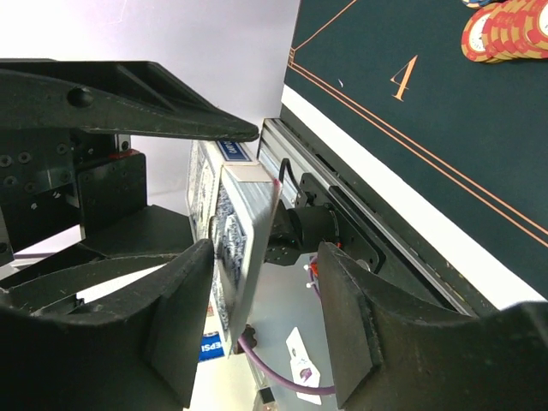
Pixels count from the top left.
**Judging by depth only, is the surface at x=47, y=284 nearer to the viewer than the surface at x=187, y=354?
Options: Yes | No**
No

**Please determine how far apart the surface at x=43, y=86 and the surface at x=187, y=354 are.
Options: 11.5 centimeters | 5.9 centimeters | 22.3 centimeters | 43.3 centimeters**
11.5 centimeters

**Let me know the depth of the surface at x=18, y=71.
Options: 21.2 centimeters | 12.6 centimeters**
12.6 centimeters

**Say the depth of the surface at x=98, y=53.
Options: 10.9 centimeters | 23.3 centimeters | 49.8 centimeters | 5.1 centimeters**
49.8 centimeters

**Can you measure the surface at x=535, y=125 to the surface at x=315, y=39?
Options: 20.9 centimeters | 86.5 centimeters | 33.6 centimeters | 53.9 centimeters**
33.6 centimeters

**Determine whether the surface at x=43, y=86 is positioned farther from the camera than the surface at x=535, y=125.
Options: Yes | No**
No

